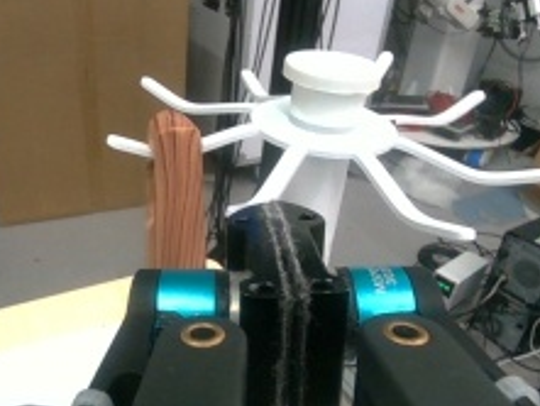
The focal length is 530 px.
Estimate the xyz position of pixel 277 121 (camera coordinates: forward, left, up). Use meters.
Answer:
(0.143, -0.001, 0.022)

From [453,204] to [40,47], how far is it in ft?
5.850

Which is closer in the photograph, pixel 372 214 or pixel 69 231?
pixel 69 231

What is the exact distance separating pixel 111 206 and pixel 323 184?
2012 millimetres

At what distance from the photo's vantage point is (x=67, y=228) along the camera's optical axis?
1.896 metres

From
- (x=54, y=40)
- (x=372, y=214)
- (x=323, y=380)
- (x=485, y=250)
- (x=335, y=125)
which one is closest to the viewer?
(x=323, y=380)

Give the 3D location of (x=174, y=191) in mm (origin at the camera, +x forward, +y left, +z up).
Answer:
(137, 25, 3)

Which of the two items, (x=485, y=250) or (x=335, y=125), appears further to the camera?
(x=485, y=250)

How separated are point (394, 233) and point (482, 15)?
1.308 meters

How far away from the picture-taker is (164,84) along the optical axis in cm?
192.1

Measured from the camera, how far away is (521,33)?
268.6 centimetres

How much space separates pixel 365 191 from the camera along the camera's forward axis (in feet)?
8.021

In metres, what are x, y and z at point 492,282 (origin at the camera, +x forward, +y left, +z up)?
(1.626, -0.648, -0.236)

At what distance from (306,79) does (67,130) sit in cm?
185.1

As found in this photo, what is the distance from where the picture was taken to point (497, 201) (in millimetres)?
2495

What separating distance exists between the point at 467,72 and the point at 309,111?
3.123 m

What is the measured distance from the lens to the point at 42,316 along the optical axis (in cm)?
65.5

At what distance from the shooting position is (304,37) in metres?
1.325

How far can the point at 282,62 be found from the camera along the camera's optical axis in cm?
137.9

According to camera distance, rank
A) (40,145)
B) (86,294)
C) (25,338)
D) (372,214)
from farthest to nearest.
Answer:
1. (372,214)
2. (40,145)
3. (86,294)
4. (25,338)

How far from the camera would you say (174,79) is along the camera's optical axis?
1934 millimetres

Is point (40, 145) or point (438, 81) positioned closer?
point (40, 145)

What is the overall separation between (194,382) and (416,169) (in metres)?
2.741
